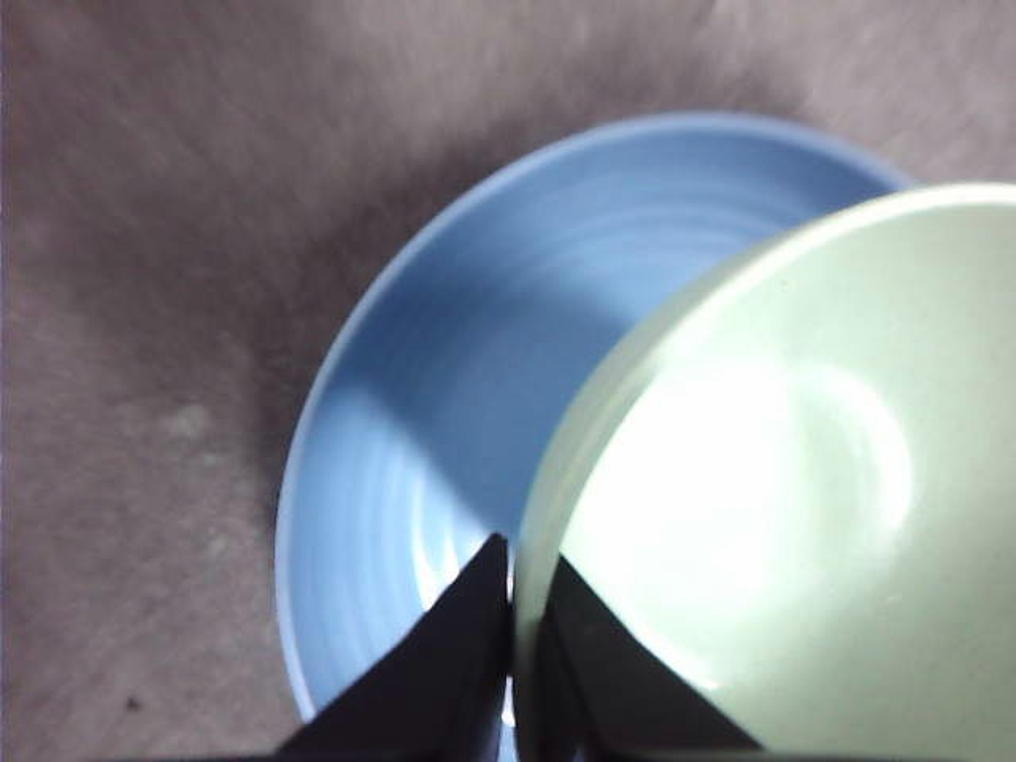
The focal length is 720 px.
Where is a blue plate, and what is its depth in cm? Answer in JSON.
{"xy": [450, 377], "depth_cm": 17.8}
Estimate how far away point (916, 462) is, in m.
0.144
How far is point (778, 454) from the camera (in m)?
0.143
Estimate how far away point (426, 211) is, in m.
0.180
